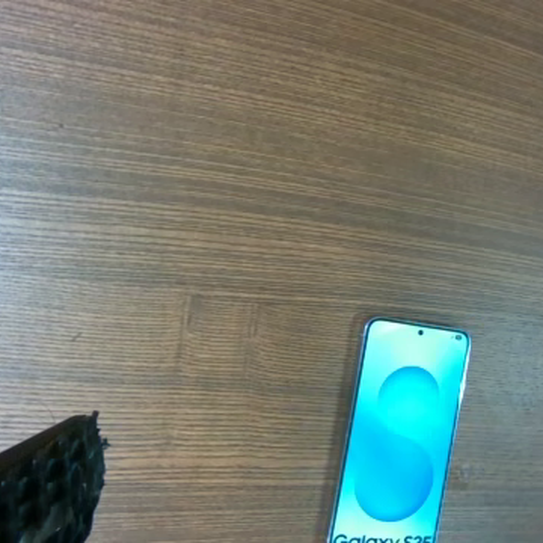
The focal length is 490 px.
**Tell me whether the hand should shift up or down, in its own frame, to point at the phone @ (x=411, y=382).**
Down.

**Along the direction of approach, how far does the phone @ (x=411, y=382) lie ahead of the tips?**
165 mm.

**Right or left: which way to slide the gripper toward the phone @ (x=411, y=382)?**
Right.

